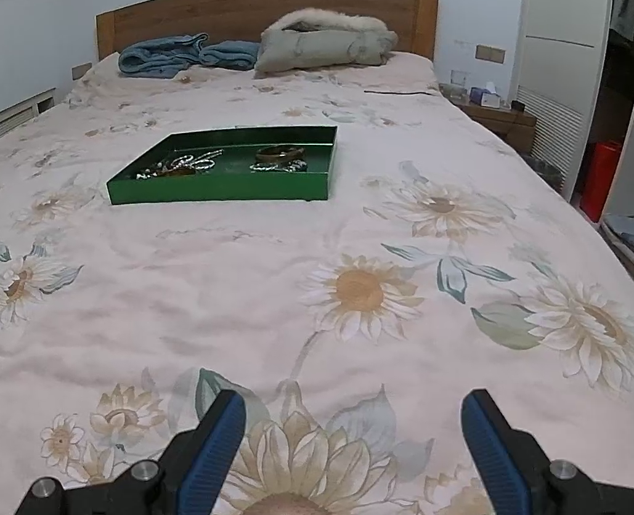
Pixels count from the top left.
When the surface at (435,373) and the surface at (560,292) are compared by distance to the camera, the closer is the surface at (435,373).
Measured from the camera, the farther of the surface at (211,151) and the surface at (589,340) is the surface at (211,151).
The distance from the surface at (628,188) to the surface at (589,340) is 50.6 inches.
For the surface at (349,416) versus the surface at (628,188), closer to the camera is the surface at (349,416).
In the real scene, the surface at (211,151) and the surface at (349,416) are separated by 20.6 inches, point to point.
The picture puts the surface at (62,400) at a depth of 8.2 inches.
